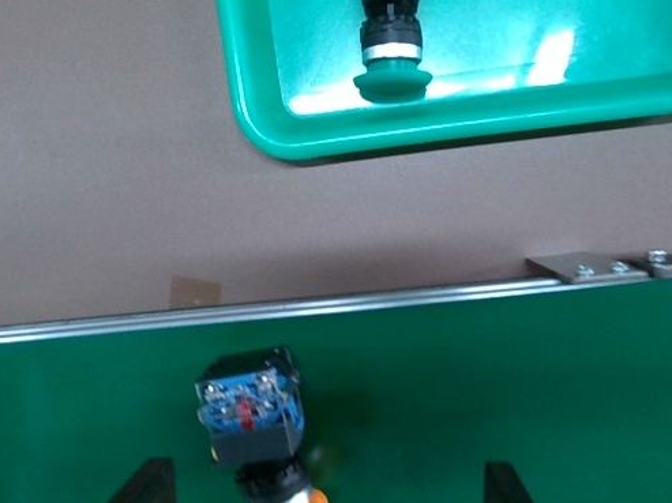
Prompt: How far to the side of the end effector does the belt near column 393, row 445 lie?
[A] 22 millimeters to the left
[B] 22 millimeters to the right
Response: [B] 22 millimeters to the right

Prompt: What's the forward offset of the belt near column 393, row 445 from the fingertips along the tool axis?
[A] 71 millimeters
[B] 38 millimeters
[C] 133 millimeters
Response: [A] 71 millimeters

